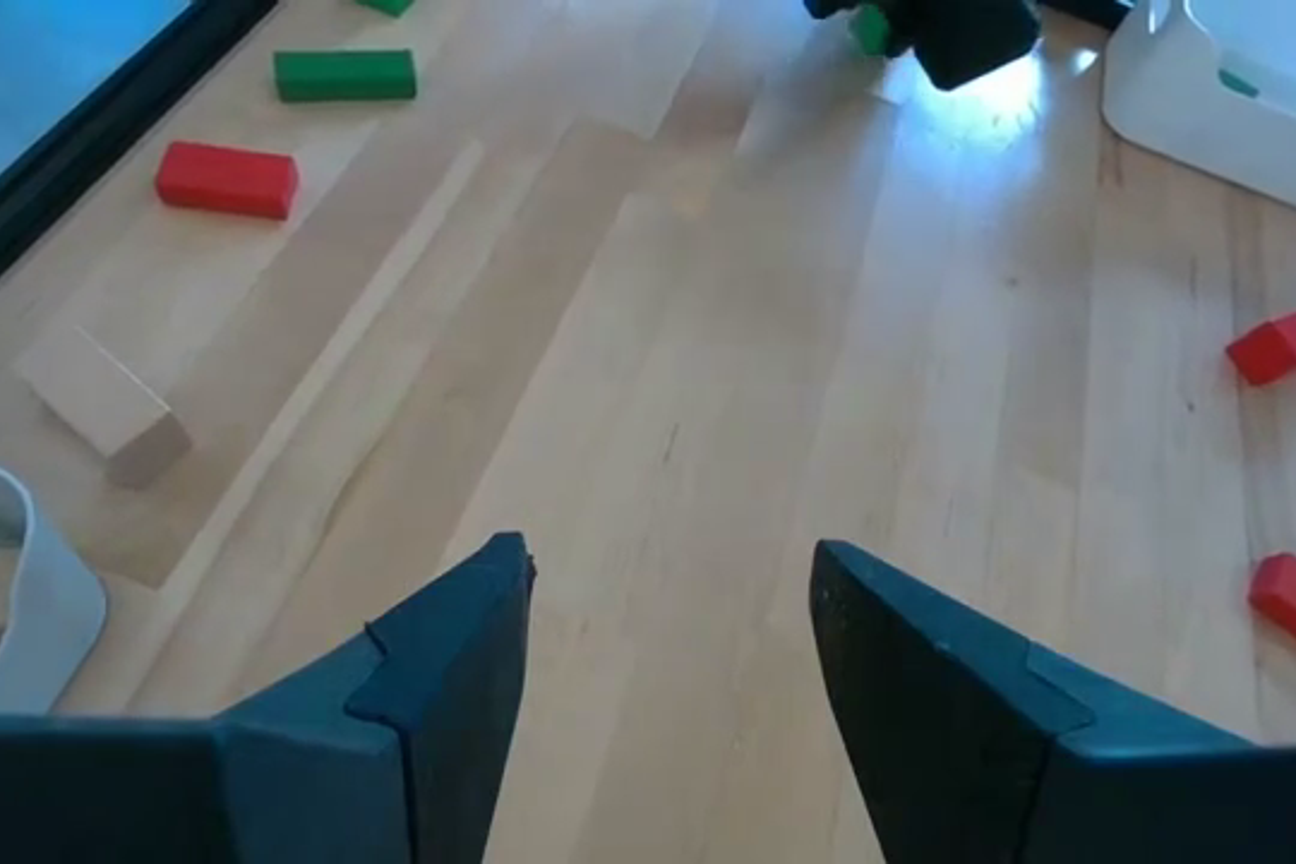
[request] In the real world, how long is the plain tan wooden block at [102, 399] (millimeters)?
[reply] 70 mm
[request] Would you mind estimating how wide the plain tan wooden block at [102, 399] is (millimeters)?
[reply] 29 mm
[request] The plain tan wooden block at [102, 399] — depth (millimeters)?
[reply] 306 mm
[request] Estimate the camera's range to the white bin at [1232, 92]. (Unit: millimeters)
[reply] 501 mm
